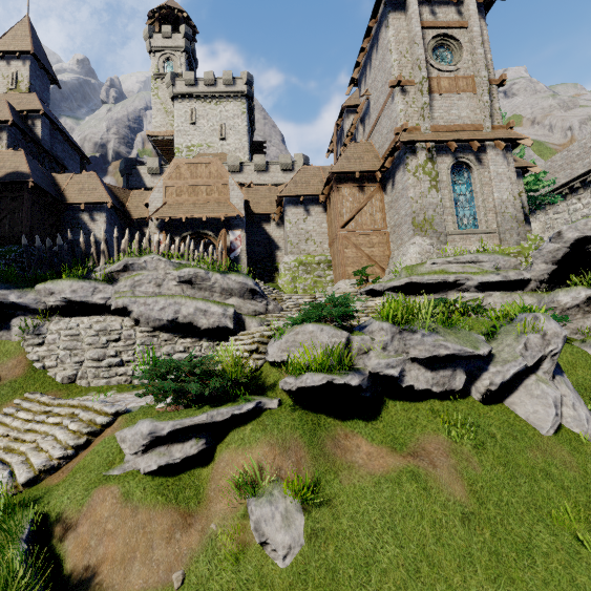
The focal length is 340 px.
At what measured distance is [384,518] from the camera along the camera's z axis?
6.14 metres

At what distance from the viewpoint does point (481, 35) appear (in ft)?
64.7

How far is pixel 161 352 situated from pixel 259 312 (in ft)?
14.6

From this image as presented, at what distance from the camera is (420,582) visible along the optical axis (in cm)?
540

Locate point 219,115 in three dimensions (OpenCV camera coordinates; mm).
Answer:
(-10332, -24380, 45377)

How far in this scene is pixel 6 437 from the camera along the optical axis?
952 centimetres

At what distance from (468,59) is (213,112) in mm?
35412

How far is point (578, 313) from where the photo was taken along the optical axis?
41.0 ft

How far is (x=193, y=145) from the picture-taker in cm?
4441

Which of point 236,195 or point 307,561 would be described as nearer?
point 307,561

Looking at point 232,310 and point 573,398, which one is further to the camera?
point 232,310

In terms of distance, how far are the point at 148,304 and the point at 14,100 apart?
88.3 ft

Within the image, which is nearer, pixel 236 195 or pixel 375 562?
pixel 375 562

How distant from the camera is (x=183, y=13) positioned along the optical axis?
50.0 metres

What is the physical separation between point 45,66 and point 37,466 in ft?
128

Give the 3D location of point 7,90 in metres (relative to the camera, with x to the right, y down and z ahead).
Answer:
(-25.39, -18.04, 28.81)

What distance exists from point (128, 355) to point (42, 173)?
1681 centimetres

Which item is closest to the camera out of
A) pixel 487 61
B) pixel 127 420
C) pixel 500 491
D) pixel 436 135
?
pixel 500 491

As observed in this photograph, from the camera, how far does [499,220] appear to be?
696 inches

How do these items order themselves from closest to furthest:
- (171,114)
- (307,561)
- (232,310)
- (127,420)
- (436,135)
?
1. (307,561)
2. (127,420)
3. (232,310)
4. (436,135)
5. (171,114)

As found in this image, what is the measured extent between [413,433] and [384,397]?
3.70 ft

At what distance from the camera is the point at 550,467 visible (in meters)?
7.12

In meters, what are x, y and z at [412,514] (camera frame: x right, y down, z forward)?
(2.12, 4.01, 6.20)
